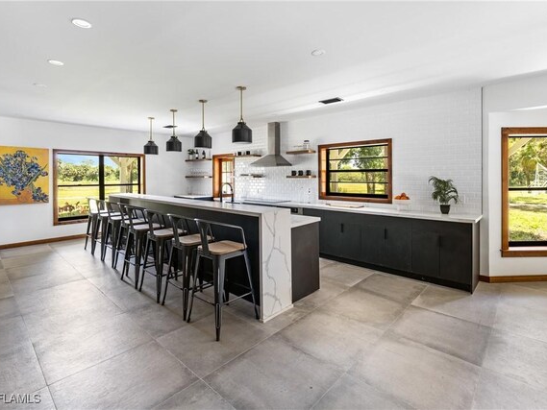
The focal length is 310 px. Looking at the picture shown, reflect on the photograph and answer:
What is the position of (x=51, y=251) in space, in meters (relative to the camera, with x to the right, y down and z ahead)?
(-4.18, 0.87, 5.89)

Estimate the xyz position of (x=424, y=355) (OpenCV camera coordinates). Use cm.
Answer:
(120, 120, 239)

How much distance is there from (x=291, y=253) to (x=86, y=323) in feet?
7.00

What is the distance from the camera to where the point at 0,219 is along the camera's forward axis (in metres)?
6.03

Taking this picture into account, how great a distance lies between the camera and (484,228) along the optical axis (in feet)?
13.3

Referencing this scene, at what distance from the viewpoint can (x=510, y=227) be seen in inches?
167

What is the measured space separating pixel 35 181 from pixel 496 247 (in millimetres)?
8237

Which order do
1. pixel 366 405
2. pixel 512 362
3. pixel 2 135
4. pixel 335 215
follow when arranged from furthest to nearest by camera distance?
pixel 2 135, pixel 335 215, pixel 512 362, pixel 366 405

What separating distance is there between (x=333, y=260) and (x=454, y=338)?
8.31 feet

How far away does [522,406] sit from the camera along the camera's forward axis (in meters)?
1.85

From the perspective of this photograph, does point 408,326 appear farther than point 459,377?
Yes

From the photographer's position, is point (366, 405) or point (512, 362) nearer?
point (366, 405)

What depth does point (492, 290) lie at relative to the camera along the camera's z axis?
377cm

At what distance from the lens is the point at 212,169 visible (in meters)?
8.35

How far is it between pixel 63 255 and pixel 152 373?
4.35 metres

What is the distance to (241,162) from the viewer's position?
749 centimetres

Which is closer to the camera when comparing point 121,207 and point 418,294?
point 418,294

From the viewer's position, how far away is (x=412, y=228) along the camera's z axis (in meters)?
4.09

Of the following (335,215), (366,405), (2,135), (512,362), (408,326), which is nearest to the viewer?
(366,405)

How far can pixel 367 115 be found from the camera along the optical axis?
5160 millimetres

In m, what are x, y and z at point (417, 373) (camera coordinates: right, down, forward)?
(1.04, 1.22, 2.18)

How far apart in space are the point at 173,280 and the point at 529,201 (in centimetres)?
509

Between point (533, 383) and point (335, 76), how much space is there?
10.9 ft
